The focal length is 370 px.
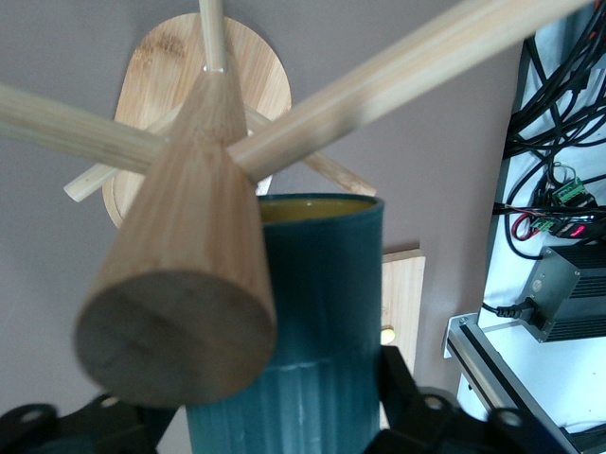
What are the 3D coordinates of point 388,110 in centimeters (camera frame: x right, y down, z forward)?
(1.5, -2.2, 6.6)

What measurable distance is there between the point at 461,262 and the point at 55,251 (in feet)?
1.43

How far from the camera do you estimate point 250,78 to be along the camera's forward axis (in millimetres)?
291

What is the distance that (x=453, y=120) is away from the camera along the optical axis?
0.35 meters

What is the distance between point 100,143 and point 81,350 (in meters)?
0.05

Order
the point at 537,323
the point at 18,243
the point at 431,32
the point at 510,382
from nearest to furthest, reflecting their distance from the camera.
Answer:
the point at 431,32, the point at 18,243, the point at 510,382, the point at 537,323

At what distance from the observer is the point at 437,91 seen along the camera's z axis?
1.091 ft

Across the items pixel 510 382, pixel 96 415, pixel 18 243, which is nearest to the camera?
pixel 96 415

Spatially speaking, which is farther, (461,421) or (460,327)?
(460,327)

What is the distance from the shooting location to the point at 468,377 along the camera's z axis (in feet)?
1.50

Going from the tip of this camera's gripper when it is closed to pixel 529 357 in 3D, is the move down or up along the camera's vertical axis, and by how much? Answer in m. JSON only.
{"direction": "down", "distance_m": 0.144}

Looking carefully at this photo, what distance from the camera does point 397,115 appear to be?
33.7 centimetres

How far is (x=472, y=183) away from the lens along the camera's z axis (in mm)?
389

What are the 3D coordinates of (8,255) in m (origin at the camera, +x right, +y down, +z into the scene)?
(-0.276, 0.023, 0.338)

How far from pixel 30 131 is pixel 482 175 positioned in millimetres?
400

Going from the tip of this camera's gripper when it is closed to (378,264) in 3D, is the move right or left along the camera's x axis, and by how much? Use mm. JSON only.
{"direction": "right", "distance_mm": 34}

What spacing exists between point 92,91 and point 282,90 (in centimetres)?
14.9

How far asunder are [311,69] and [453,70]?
0.885 feet

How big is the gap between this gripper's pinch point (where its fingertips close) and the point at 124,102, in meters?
0.24

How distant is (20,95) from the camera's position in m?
0.07

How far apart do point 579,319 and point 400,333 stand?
0.761ft

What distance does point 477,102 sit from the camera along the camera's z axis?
345 millimetres

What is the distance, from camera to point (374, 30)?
298mm

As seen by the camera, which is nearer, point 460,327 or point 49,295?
point 49,295

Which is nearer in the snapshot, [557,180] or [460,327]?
[557,180]

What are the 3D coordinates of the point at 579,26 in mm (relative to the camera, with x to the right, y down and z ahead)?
(242, -181, 324)

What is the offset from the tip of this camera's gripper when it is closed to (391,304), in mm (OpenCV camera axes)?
(112, 24, 270)
